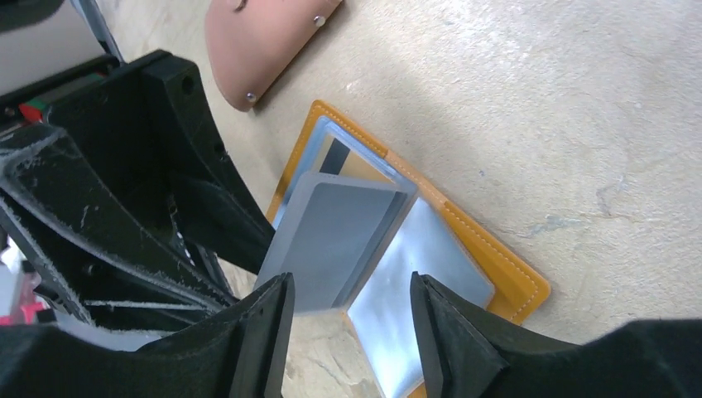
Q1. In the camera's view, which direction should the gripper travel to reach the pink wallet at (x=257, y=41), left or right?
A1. left

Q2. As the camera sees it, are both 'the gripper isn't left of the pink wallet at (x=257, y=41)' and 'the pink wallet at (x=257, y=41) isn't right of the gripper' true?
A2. yes

